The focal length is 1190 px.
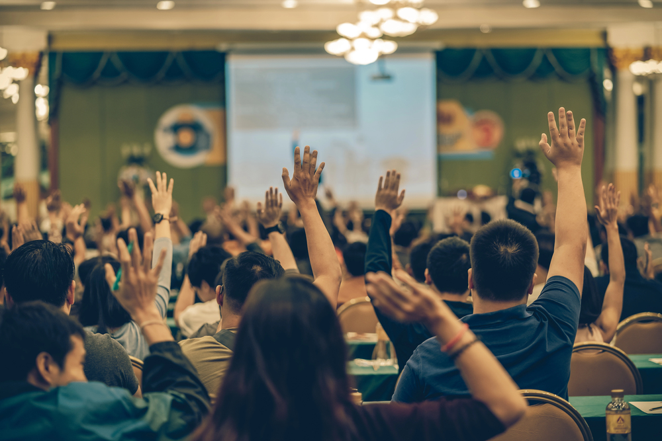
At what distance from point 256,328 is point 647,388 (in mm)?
3759

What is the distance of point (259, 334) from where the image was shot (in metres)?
2.05

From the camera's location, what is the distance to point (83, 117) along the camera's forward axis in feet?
74.7

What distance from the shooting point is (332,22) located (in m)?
21.8

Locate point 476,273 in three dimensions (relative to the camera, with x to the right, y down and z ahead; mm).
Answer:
(421, 154, 3453)

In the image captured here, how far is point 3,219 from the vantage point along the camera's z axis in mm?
10906

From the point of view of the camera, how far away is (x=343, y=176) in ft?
73.8

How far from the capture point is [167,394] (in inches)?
96.0

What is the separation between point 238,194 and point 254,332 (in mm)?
20330

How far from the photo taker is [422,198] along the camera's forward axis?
22625 millimetres

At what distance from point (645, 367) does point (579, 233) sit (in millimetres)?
1970

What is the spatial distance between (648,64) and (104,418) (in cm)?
2186

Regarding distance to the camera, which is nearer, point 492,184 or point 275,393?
point 275,393

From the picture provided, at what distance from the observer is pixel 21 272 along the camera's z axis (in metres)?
3.88

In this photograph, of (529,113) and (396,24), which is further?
(529,113)

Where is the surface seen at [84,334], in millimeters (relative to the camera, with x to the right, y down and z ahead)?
(-553, 257, 2672)

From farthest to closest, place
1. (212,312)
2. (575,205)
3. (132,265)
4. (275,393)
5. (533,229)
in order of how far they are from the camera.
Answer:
(533,229)
(212,312)
(575,205)
(132,265)
(275,393)

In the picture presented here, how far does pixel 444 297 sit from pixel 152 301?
2588mm

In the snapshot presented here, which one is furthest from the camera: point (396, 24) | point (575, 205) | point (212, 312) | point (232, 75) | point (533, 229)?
point (232, 75)

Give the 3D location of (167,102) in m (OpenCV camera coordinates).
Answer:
(-3.16, -2.27, 22.98)

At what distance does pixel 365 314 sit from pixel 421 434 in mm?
5023

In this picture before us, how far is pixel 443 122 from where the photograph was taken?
2364cm

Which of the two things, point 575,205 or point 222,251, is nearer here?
point 575,205
